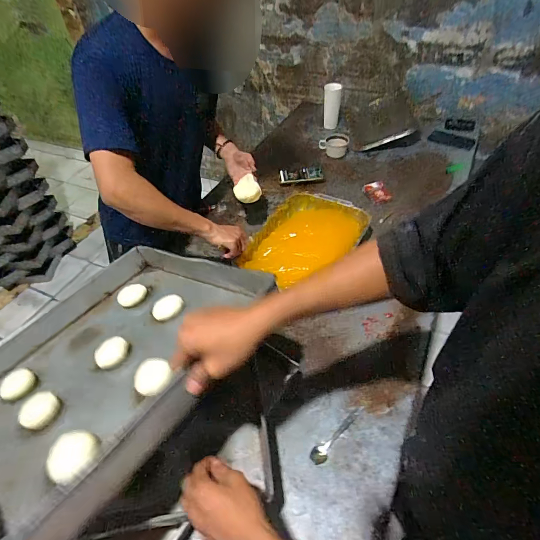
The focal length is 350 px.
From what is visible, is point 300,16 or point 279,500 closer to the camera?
point 279,500

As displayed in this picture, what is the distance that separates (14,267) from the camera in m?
1.99

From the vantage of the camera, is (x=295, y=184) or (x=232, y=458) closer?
(x=232, y=458)

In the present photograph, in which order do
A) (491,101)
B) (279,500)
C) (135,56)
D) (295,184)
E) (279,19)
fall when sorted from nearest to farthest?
(279,500), (135,56), (295,184), (491,101), (279,19)

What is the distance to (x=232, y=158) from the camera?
101.0 centimetres

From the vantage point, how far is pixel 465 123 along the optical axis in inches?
58.12

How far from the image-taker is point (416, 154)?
1334mm

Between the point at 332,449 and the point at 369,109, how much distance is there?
1468 mm

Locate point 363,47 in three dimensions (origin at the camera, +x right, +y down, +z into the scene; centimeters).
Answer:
(40.7, -97.2, 152.1)

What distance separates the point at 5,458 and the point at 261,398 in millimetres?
425

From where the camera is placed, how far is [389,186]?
134.2cm

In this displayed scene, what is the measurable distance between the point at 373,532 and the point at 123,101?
1.11 meters

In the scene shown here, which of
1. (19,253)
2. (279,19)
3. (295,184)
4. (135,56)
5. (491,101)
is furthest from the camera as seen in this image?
(19,253)

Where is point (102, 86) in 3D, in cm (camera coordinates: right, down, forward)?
(-41.8, -45.8, 86.7)

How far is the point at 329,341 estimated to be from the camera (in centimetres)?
79.6

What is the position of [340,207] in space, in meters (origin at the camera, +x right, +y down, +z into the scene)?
(0.215, -0.191, 1.059)

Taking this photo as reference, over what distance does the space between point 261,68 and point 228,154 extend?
0.97 meters

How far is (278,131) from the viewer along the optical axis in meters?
1.69

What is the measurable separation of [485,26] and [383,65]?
14.86 inches

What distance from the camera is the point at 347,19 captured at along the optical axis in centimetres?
150.2

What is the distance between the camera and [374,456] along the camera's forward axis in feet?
2.12

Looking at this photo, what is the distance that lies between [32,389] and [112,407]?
0.539 feet

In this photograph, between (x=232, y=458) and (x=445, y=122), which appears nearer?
(x=232, y=458)
